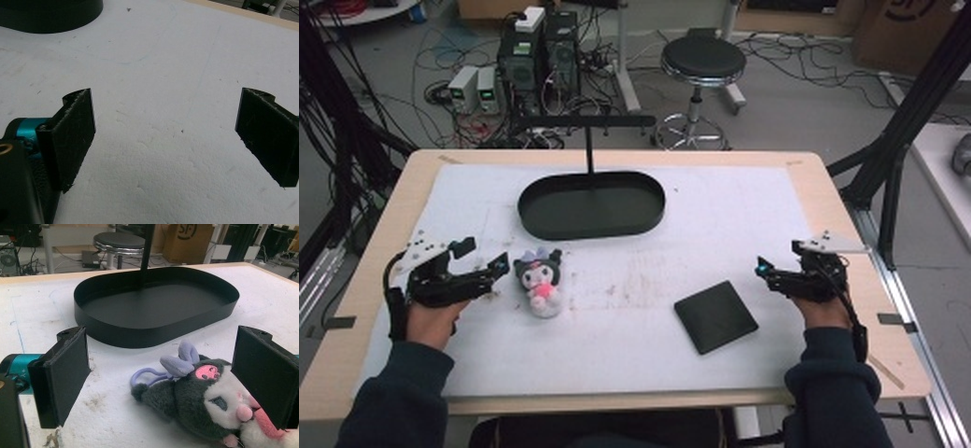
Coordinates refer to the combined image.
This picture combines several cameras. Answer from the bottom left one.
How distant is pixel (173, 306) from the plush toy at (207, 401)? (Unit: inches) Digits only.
8.7

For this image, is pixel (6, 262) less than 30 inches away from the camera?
Nope

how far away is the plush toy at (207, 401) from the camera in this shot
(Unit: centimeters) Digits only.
14.7

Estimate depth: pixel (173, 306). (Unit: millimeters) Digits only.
346

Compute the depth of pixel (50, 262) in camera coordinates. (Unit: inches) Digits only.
63.4

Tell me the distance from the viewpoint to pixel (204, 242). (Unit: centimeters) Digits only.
258.0

